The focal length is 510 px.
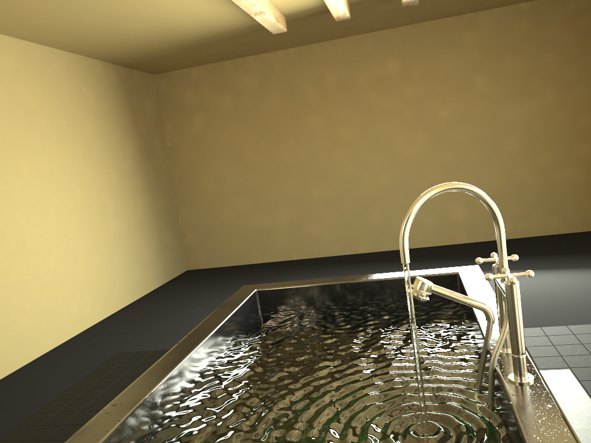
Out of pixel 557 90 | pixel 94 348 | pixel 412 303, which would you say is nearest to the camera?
pixel 412 303

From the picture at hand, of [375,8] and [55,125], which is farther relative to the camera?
[375,8]

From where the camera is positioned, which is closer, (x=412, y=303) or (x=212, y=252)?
(x=412, y=303)

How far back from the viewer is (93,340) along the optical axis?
14.6 feet

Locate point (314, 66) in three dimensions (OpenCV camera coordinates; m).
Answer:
(0.23, -1.82, 6.30)

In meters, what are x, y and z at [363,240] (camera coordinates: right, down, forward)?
(0.86, 0.34, 6.47)

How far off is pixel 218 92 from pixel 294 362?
5400mm

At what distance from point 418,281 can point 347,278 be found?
3.33 feet

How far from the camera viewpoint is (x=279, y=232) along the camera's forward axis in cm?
669

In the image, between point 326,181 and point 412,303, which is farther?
point 326,181

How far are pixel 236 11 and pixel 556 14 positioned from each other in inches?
143

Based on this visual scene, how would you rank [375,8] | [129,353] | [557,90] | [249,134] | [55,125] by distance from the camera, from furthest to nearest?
[249,134]
[557,90]
[375,8]
[55,125]
[129,353]

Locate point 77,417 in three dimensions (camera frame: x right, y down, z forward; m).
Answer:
(-1.27, 1.19, 2.98)

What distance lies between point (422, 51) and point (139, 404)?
18.4 ft

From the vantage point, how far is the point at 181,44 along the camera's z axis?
17.7ft

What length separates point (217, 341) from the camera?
6.03 ft

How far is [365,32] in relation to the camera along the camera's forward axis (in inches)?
239

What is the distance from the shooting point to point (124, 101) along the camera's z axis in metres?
5.96

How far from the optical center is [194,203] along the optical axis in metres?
6.89

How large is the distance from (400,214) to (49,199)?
392 cm

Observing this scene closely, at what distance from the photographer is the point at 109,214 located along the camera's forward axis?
542 cm

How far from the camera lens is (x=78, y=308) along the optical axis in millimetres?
4758

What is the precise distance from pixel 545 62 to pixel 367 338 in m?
5.14
